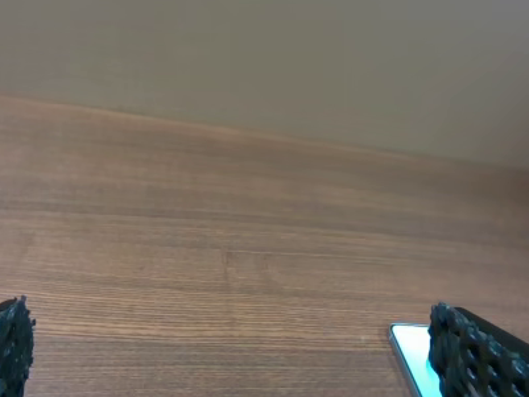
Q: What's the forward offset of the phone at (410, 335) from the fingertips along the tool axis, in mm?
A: 175 millimeters
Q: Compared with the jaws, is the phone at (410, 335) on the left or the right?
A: right
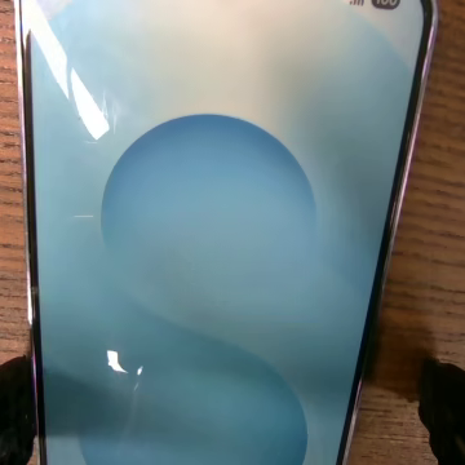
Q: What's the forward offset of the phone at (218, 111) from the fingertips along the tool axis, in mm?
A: 11 millimeters
